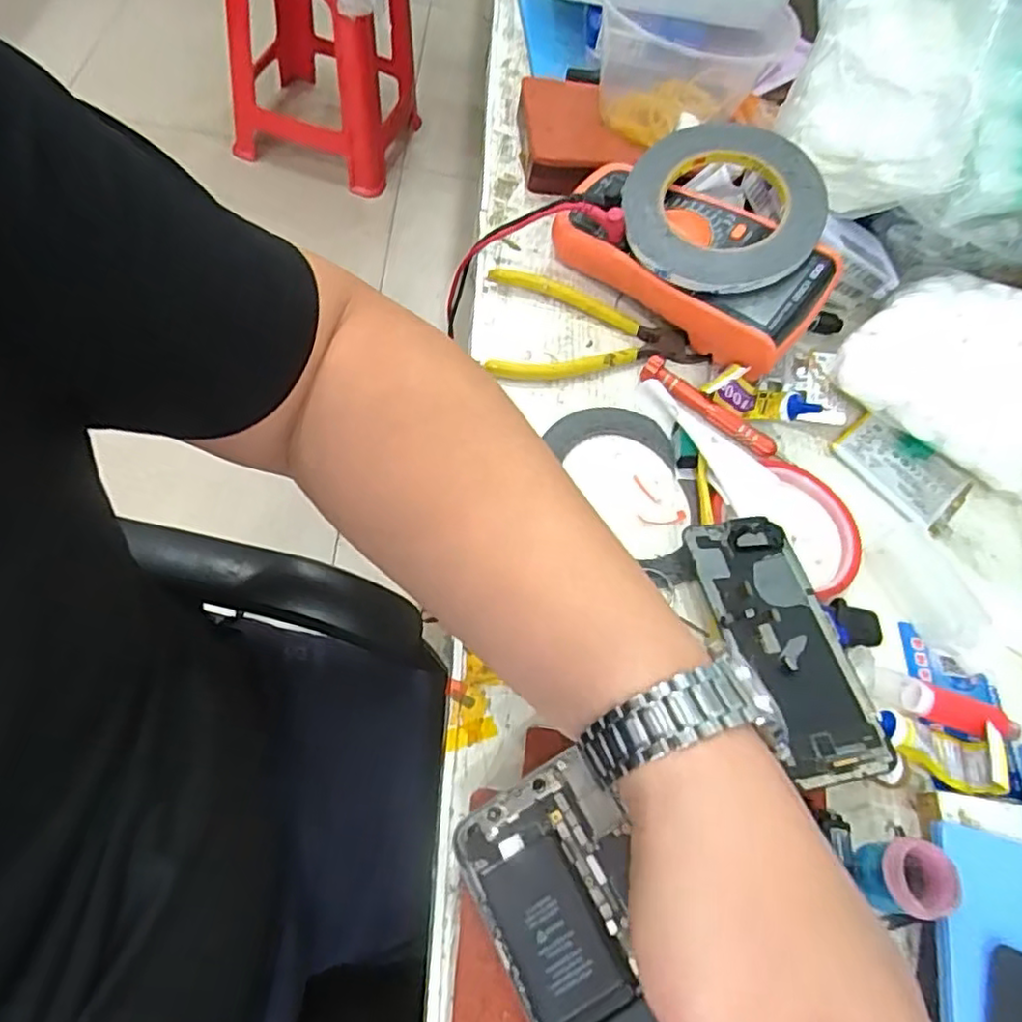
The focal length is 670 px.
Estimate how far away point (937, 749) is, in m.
0.32
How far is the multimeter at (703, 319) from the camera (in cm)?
44.5
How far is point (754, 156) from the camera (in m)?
0.42
